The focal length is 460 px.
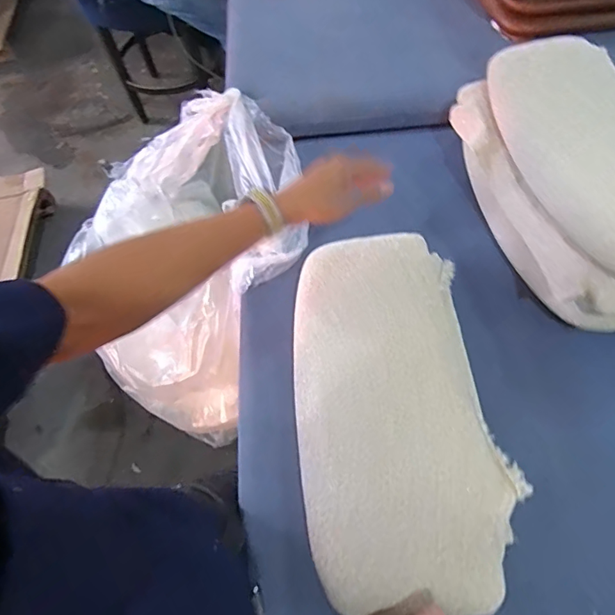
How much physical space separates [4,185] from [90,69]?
0.916 meters

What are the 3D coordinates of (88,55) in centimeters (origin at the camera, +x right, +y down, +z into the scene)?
(-117.6, -136.1, 232.1)

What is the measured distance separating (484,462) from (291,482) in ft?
0.778

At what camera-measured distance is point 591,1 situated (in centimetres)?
80.5

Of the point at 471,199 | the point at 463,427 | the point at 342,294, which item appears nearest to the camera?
the point at 463,427

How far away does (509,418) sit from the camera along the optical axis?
72.6 cm

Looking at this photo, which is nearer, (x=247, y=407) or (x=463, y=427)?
(x=463, y=427)

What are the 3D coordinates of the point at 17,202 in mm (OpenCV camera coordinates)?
(-1075, -404, 1720)

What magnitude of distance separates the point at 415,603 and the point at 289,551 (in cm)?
15.8

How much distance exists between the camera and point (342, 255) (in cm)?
67.4

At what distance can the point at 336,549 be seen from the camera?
55.0 centimetres

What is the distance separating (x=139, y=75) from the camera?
208.9cm

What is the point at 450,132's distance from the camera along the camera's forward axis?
825 mm

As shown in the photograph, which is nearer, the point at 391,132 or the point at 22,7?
the point at 391,132

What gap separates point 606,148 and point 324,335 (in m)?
0.464

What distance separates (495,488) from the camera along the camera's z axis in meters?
0.557

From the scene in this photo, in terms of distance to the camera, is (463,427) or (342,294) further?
(342,294)

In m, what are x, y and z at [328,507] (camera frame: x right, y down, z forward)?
(0.026, 0.217, 0.564)

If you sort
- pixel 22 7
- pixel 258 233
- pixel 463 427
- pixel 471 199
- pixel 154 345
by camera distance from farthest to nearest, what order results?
pixel 22 7 → pixel 154 345 → pixel 471 199 → pixel 463 427 → pixel 258 233

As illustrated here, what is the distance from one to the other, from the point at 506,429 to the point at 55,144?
213.1 centimetres

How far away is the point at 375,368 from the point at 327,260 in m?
0.172

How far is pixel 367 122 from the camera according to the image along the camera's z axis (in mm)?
835

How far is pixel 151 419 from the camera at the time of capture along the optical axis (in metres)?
1.448
